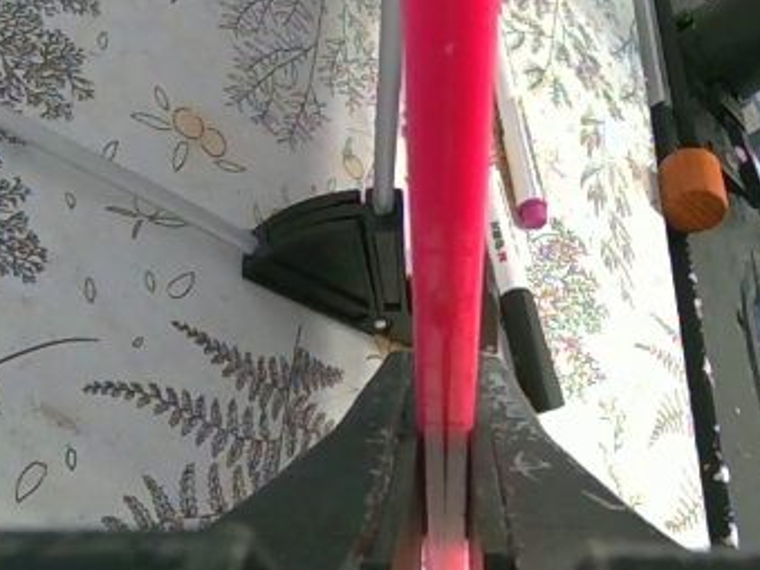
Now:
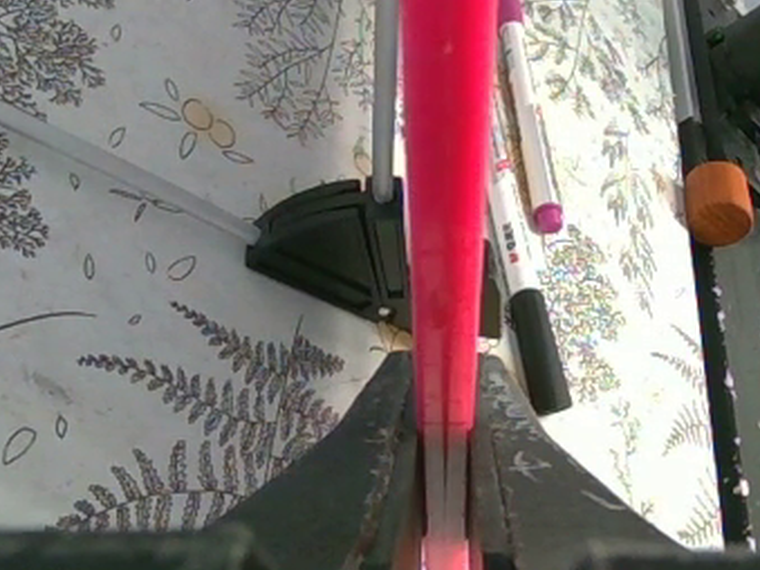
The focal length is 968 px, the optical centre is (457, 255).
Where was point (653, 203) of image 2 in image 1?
[630, 191]
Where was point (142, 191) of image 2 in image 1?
[139, 206]
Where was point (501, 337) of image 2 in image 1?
[496, 338]
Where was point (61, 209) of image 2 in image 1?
[58, 231]
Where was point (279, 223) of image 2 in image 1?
[276, 233]
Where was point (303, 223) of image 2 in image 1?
[301, 233]
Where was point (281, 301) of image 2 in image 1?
[280, 314]
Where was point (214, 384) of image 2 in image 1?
[218, 404]
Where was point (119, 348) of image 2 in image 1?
[124, 373]
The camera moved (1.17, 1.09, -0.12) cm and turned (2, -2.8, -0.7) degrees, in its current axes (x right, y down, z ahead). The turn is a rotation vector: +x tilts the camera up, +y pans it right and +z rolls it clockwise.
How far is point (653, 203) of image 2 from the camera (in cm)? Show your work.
In image 1: (630, 191)
Lens distortion: small
With the camera's turn undone = (630, 191) rotated by (-2, 2.8, 0.7) degrees = (680, 227)
Parallax in x = 680 - 653 = 27 px
Pixels from centre = 680 - 457 = 223 px
Depth = (focal length * move right - pixels from centre * move ahead) / parallax = (968 * 1.17 - 223 * (-0.12)) / 27 = (1132.56 - (-26.76)) / 27 = 1159.32 / 27 = 42.9 cm
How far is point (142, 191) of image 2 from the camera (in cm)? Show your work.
In image 1: (139, 206)
Lens distortion: small
With the camera's turn undone = (139, 206) rotated by (-2, 2.8, 0.7) degrees = (191, 237)
Parallax in x = 191 - 142 = 49 px
Pixels from centre = 191 - 457 = -266 px
Depth = (focal length * move right - pixels from centre * move ahead) / parallax = (968 * 1.17 - (-266) * (-0.12)) / 49 = (1132.56 - 31.92) / 49 = 1100.64 / 49 = 22.5 cm
